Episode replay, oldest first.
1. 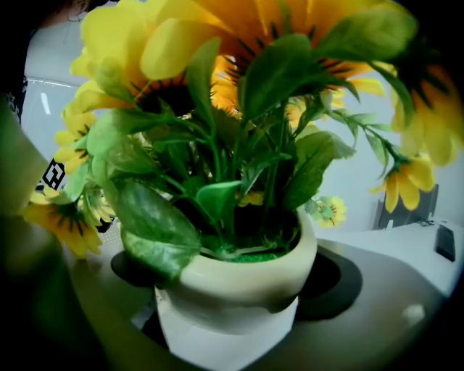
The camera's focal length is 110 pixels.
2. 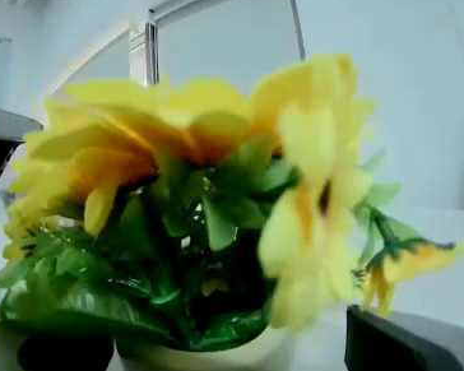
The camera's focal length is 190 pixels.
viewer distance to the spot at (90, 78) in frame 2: 103.4 centimetres
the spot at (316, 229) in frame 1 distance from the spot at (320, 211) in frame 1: 9.2 centimetres
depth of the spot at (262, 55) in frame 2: 71.8 centimetres
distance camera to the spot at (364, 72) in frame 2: 44.7 centimetres
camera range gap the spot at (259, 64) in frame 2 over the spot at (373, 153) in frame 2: 25.6 centimetres
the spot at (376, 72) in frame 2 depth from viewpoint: 43.6 centimetres
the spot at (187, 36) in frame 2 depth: 81.5 centimetres
